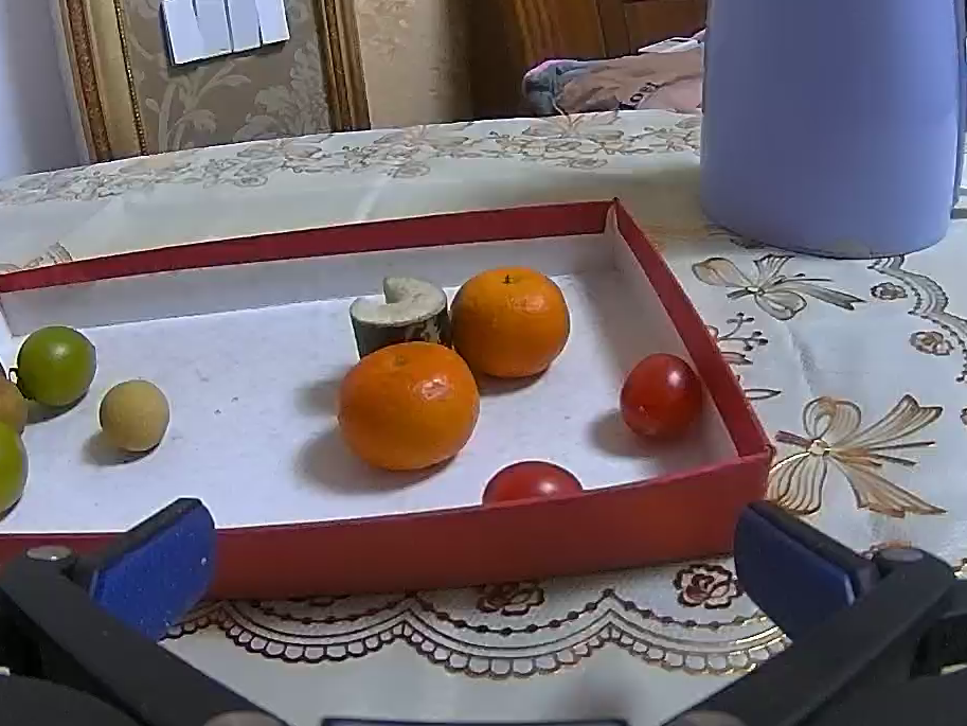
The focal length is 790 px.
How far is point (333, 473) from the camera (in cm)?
24.9
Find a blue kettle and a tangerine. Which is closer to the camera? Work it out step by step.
Blue kettle: at (841, 93), depth: about 33.9 cm
Tangerine: at (411, 400), depth: about 23.3 cm
Compare the depths: 23.3 < 33.9
Answer: tangerine
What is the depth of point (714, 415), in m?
0.230
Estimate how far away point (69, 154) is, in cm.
98.1
